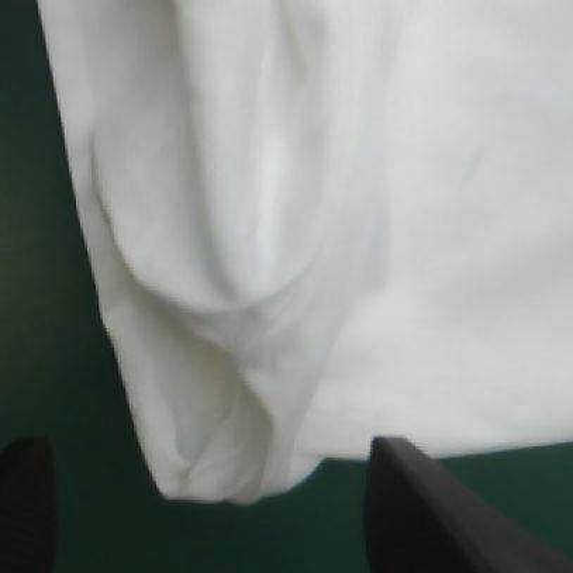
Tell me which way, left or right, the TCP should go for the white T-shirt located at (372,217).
Looks like right.
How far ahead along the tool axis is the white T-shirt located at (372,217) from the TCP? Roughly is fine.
Still 8 centimetres.
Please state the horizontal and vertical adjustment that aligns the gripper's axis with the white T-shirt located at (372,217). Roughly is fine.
It's 4 centimetres to the right and 3 centimetres up in the gripper's frame.
